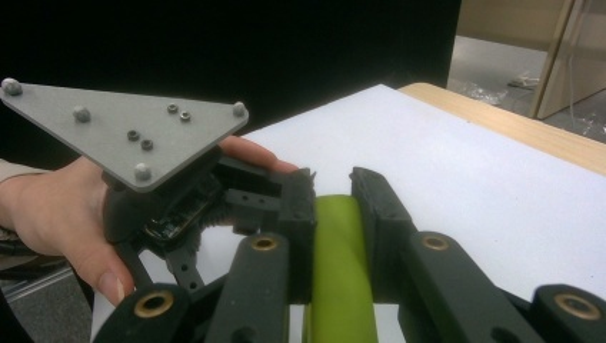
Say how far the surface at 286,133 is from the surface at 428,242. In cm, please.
42.3 centimetres.
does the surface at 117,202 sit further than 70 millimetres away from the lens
Yes.
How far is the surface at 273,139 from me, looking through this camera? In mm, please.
476 millimetres.
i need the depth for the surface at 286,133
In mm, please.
486 millimetres.
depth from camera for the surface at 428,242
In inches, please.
2.9 inches.
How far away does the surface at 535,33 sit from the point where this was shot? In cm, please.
142.0 centimetres.
